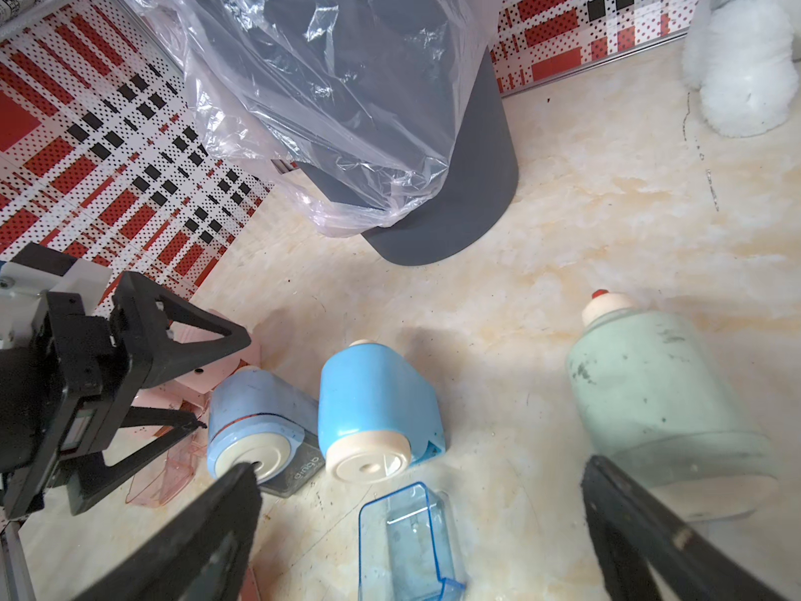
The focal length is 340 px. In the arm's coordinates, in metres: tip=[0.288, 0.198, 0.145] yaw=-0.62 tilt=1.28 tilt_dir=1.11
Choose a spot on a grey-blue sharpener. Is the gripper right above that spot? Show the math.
Grey-blue sharpener: at (255, 416)
Spot straight below the gripper: (538, 564)
Gap right in the image ≈ -0.161 m
Gap up in the image ≈ 0.078 m
Image right, in the arm's axes = (cos(yaw), sin(yaw)) = (cos(-0.62), sin(-0.62)) = (0.814, -0.581)
Image up, in the arm's axes = (-sin(yaw), cos(yaw)) = (0.581, 0.814)
Move = gap right × image right + gap up × image up = -0.161 × (0.814, -0.581) + 0.078 × (0.581, 0.814) = (-0.086, 0.157) m
Goal = tip + move = (0.288, 0.198) + (-0.086, 0.157) = (0.202, 0.355) m
Distance to move = √((-0.086)² + 0.157²) = 0.179 m
Lined up (within 0.02 m)? 0.179 ≥ 0.02, so no
